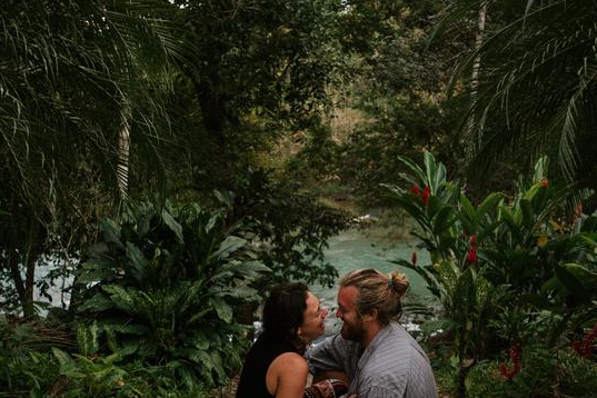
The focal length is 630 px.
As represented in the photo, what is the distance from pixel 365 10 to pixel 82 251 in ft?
22.3

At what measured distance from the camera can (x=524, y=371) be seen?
164 inches

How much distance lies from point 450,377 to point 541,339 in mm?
787

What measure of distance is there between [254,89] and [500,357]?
4.77 metres

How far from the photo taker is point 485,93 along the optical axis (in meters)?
4.21

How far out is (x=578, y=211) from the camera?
6520 millimetres

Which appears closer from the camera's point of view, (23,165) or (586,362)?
(23,165)

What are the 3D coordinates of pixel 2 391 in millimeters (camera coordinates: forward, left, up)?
(3300, 1527, -999)

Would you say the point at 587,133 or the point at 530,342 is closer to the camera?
the point at 587,133

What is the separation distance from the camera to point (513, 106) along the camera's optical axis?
4.21 meters

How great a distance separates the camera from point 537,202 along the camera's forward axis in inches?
225

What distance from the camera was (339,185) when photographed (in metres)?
14.5

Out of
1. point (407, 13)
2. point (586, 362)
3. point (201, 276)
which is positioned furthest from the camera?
point (407, 13)

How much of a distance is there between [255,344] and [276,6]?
508 centimetres

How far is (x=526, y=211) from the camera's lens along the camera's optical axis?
544cm

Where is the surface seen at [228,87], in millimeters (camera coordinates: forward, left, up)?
(8212, 894, 1432)

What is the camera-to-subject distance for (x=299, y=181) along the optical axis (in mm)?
9396

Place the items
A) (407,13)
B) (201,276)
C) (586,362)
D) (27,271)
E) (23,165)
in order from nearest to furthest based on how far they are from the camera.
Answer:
(23,165), (586,362), (201,276), (27,271), (407,13)

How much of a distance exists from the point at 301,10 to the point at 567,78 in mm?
4014

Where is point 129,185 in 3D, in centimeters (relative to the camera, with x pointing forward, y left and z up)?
(543, 143, 12)

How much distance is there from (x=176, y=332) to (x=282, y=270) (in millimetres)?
3660

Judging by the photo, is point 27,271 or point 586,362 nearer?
point 586,362

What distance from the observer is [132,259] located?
5.28m
